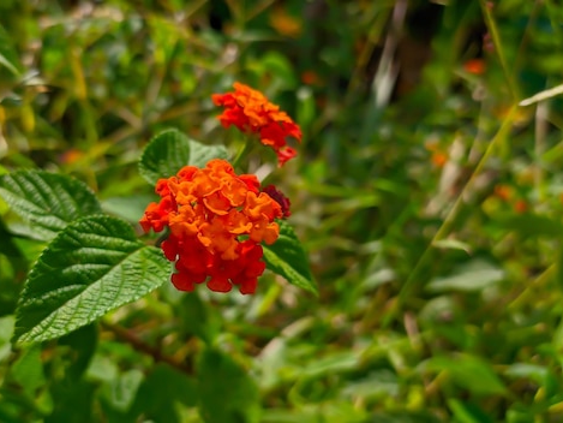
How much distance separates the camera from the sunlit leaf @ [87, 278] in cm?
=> Maybe 28.6 cm.
